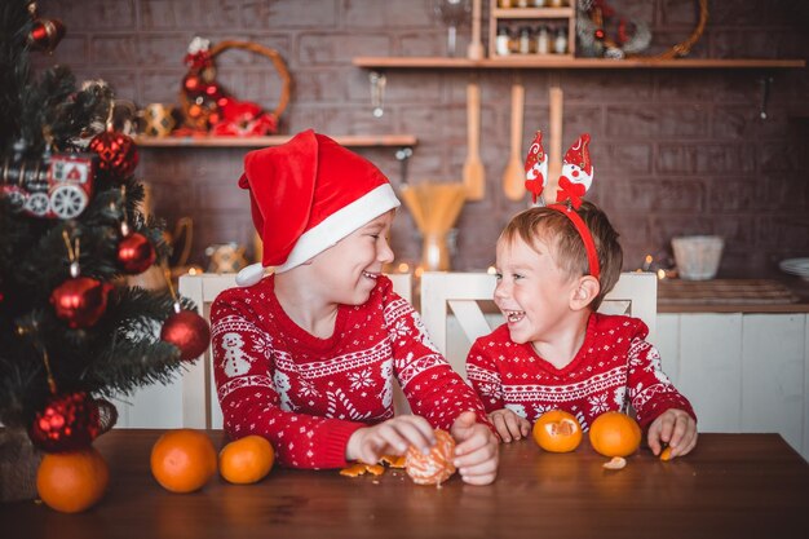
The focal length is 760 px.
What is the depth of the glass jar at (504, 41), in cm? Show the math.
Edges: (502, 27), (503, 56)
Real span parallel to the image plane ≈ 9.2 cm
Apparent span = sqrt((503 - 502)^2 + (56 - 27)^2) = 29 px
Distance = focal length * real span / apparent span = 760 * 9.2 / 29 = 241.1 cm
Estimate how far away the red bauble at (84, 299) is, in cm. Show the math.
Edges: (50, 301), (108, 301)
Real span parallel to the image plane ≈ 5.2 cm
Apparent span = 108 - 50 = 58 px
Distance = focal length * real span / apparent span = 760 * 5.2 / 58 = 68.1 cm
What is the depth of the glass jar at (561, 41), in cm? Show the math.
Edges: (561, 27), (560, 54)
Real span parallel to the image plane ≈ 8.4 cm
Apparent span = sqrt((561 - 560)^2 + (54 - 27)^2) = 27 px
Distance = focal length * real span / apparent span = 760 * 8.4 / 27 = 236.4 cm
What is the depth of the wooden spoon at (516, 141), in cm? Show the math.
Edges: (513, 84), (513, 200)
Real span parallel to the image plane ≈ 39.3 cm
Apparent span = 200 - 84 = 116 px
Distance = focal length * real span / apparent span = 760 * 39.3 / 116 = 257.5 cm
